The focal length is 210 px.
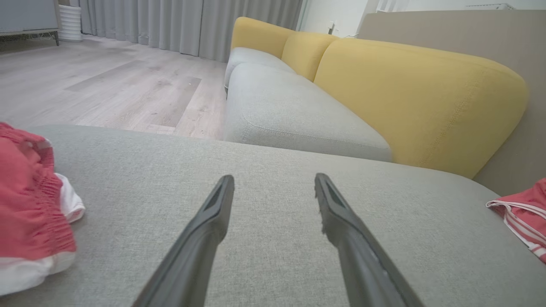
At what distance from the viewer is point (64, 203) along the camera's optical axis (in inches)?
7.24

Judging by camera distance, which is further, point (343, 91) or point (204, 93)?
point (204, 93)

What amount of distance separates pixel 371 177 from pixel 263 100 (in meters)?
0.48

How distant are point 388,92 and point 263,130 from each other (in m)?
0.59

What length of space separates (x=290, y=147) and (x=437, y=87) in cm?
51.8

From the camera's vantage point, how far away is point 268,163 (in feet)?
1.13

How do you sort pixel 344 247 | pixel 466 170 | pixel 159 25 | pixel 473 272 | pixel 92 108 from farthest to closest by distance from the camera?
pixel 159 25, pixel 92 108, pixel 466 170, pixel 473 272, pixel 344 247

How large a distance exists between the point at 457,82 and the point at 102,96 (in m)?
1.77

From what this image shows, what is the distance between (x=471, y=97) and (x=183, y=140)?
0.78 metres

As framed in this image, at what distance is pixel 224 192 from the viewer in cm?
9.2

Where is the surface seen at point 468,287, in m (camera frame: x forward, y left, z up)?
(0.219, -0.217, -0.139)

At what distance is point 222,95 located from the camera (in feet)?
6.08

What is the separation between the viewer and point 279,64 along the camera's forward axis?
5.935ft

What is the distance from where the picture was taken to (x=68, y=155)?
0.844 feet

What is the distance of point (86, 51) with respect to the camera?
2068mm

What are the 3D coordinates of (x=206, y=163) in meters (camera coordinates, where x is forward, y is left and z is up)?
(0.303, 0.097, -0.002)

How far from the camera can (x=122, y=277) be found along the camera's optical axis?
0.15 metres

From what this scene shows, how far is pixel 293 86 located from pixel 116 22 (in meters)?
3.39

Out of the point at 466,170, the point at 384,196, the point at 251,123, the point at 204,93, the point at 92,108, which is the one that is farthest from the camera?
the point at 204,93

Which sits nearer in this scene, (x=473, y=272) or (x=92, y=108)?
(x=473, y=272)

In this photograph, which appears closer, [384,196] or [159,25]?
[384,196]

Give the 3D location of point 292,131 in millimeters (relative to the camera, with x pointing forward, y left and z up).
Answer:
(621, -59, 92)

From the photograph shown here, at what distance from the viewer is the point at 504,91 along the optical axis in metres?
0.57
